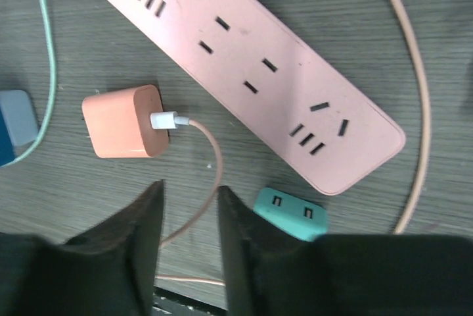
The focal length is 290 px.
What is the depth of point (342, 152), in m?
0.126
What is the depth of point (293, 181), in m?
0.169
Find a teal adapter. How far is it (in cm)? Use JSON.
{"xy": [292, 214], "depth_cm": 15.2}
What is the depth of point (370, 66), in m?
0.133
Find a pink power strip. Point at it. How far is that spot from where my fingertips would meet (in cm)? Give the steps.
Where the fingertips would meet: pixel (190, 191), depth ≈ 14.9 cm
Pink power strip: pixel (270, 85), depth ≈ 12.8 cm
Ahead = object depth - fingertip depth = 12.8 - 14.9 = -2.1 cm
Right of the fingertips ≈ 3.7 cm
Down from the fingertips ≈ -5.0 cm
Total distance = √(ahead² + right² + down²) = √((-2.1)² + 3.7² + (-5.0)²) = 6.6 cm
